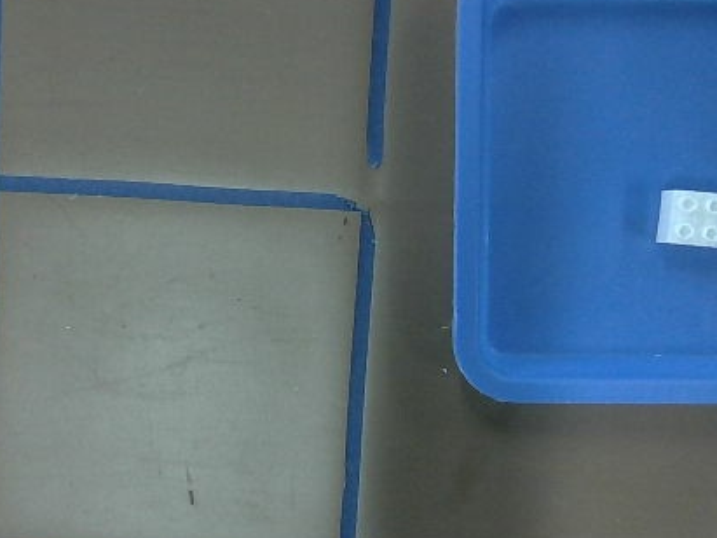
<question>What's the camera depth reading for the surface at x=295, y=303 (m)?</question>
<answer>0.510 m</answer>
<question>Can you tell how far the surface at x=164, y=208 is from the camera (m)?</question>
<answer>0.506 m</answer>
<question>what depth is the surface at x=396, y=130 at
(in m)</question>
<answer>0.503 m</answer>
